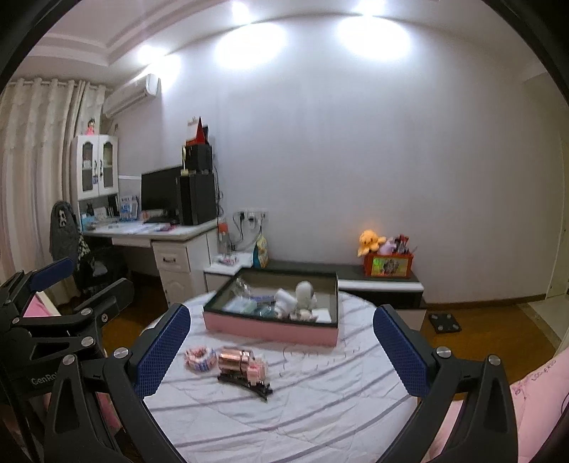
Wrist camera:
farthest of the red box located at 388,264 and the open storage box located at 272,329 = the red box
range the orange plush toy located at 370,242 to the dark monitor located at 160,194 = 1.7 metres
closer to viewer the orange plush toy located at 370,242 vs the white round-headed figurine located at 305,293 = the white round-headed figurine
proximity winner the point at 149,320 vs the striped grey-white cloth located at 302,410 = the striped grey-white cloth located at 302,410
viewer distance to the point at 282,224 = 1.6 metres
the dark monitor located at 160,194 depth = 1.6 metres
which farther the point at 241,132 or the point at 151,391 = the point at 241,132
